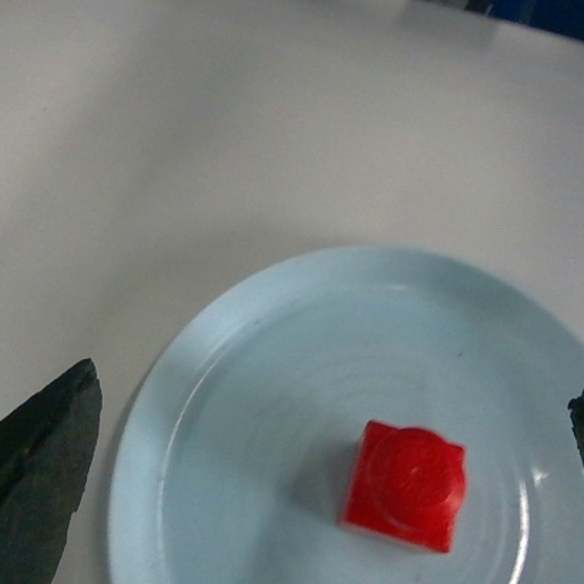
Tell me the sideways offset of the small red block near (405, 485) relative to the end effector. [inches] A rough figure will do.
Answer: right by 1
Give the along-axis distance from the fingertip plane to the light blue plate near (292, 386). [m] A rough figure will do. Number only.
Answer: 0.09
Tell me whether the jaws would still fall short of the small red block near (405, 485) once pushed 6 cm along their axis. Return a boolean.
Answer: False
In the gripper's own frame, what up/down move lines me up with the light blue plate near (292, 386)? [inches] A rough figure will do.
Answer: down by 3
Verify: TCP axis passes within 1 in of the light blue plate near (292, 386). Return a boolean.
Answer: False
